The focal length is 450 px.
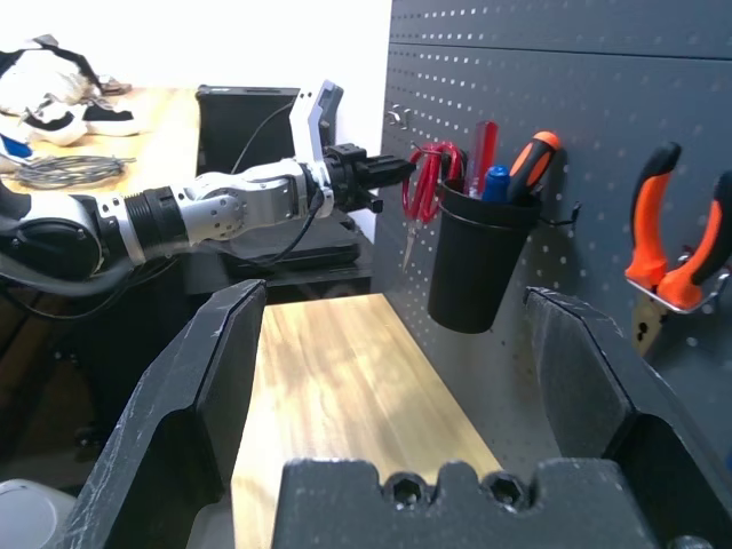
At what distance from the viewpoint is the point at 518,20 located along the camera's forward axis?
411mm

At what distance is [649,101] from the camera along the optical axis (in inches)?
11.71

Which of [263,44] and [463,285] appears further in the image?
[263,44]

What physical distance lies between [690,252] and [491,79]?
26.7 cm

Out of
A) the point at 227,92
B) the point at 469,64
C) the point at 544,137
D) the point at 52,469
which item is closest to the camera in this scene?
the point at 544,137

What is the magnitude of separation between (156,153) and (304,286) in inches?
22.61

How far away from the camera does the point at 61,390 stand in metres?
1.350

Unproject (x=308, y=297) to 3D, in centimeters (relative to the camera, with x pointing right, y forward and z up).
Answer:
(-12.0, 107.1, -5.3)

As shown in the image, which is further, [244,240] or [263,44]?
[263,44]

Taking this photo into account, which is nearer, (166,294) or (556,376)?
(556,376)

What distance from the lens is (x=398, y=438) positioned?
53.4 cm

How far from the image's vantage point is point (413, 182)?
57.8 cm

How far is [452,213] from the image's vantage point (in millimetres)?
352

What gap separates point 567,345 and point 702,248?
0.638 ft

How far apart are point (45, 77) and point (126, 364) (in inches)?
42.23

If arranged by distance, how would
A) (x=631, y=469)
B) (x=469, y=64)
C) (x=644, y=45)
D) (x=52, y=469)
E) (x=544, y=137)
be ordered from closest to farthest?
(x=631, y=469) < (x=644, y=45) < (x=544, y=137) < (x=469, y=64) < (x=52, y=469)

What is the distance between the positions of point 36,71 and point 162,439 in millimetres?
1828

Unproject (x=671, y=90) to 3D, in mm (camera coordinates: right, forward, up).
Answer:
(197, 283, 117)

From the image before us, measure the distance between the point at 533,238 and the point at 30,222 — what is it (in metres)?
0.411

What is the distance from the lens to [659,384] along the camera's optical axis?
82 millimetres

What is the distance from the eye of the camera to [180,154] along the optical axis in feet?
4.022

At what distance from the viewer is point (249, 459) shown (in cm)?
49.2

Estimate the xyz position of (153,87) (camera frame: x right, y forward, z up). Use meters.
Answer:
(-0.882, 1.927, 0.809)
